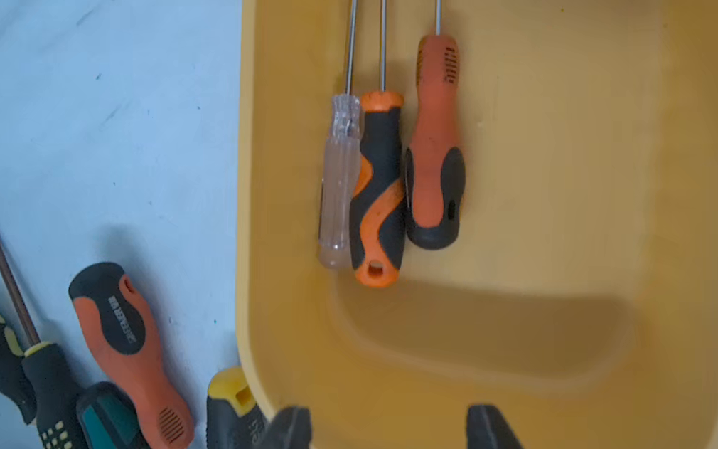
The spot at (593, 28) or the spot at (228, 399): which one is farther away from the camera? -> the spot at (228, 399)
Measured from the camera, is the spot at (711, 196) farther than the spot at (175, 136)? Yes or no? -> no
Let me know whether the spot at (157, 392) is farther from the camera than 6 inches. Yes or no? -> yes
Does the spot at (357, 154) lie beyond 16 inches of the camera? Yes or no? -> no
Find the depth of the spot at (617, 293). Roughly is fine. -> 8 inches
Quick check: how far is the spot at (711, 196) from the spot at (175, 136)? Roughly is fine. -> 10 inches
